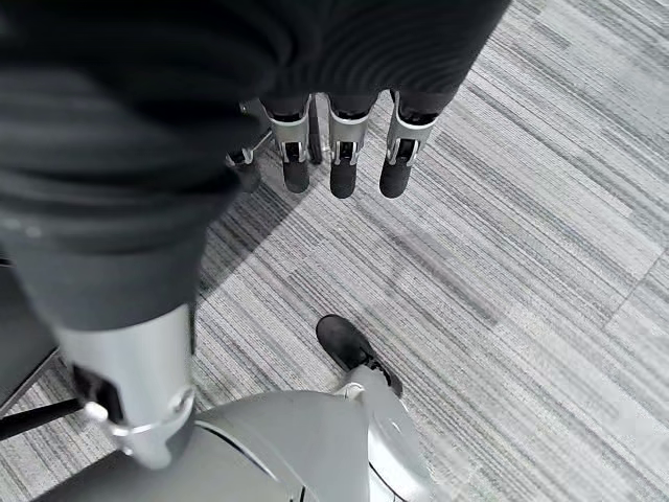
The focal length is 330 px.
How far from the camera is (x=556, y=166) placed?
60.1 centimetres

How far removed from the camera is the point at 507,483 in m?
0.523

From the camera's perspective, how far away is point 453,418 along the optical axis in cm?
54.5

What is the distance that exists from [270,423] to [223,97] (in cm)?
12.5

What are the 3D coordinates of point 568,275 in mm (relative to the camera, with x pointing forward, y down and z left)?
(566, 13, -425)

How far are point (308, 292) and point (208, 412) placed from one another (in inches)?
18.88

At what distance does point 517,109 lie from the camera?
628 mm

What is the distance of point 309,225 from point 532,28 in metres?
0.595

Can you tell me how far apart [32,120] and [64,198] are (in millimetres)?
11

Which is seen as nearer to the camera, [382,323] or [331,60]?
[331,60]

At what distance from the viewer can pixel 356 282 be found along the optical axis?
59.9cm

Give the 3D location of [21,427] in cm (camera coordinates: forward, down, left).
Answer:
(47.8, 23.3, 43.5)

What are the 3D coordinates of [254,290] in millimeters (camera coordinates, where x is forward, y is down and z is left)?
(620, 43, 121)

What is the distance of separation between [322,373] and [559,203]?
1.700 feet

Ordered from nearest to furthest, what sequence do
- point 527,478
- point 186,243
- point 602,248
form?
point 186,243 < point 527,478 < point 602,248

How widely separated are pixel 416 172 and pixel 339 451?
556mm

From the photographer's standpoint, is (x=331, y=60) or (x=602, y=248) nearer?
(x=331, y=60)

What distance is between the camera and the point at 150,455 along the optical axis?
0.077 metres

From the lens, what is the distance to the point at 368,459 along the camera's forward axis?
216 mm

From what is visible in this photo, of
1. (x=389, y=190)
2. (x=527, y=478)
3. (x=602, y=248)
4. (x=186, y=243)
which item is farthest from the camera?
(x=602, y=248)

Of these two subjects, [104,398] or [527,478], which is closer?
[104,398]

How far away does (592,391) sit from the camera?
20.96 inches

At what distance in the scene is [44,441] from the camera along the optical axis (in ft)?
2.023
